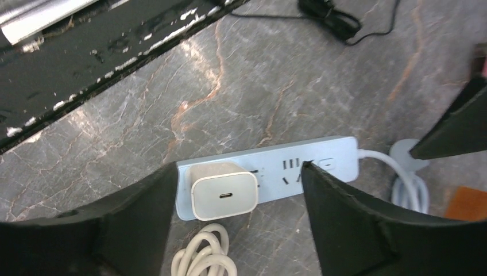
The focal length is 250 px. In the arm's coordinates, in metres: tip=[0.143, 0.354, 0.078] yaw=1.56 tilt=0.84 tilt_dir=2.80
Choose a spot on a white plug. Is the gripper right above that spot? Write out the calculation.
White plug: at (224, 184)
Spot straight below the gripper: (215, 151)
Gap right in the image ≈ -0.008 m (as if seen from straight overhead; perspective puts the point's pixel right of the landing spot)
Gap up in the image ≈ -0.012 m
Image right, in the arm's axes = (cos(yaw), sin(yaw)) = (cos(1.56), sin(1.56)) = (0.011, 1.000)
Image up, in the arm's axes = (-sin(yaw), cos(yaw)) = (-1.000, 0.011)
Move = gap right × image right + gap up × image up = -0.008 × (0.011, 1.000) + (-0.012) × (-1.000, 0.011) = (0.012, -0.008) m
Target = tip + move = (0.143, 0.354) + (0.012, -0.008) = (0.155, 0.346) m
Length of the move = √(0.012² + (-0.008)²) = 0.014 m
Lined up (within 0.02 m)? 0.014 < 0.02, so yes
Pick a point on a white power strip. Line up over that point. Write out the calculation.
White power strip: at (274, 162)
Spot straight below the gripper: (215, 151)
Gap right in the image ≈ 0.048 m
Gap up in the image ≈ -0.009 m
Image right, in the arm's axes = (cos(yaw), sin(yaw)) = (cos(1.56), sin(1.56)) = (0.011, 1.000)
Image up, in the arm's axes = (-sin(yaw), cos(yaw)) = (-1.000, 0.011)
Move = gap right × image right + gap up × image up = 0.048 × (0.011, 1.000) + (-0.009) × (-1.000, 0.011) = (0.010, 0.048) m
Target = tip + move = (0.143, 0.354) + (0.010, 0.048) = (0.153, 0.402) m
Length of the move = √(0.010² + 0.048²) = 0.049 m
Lined up to begin with (within 0.02 m)? 0.049 ≥ 0.02, so no
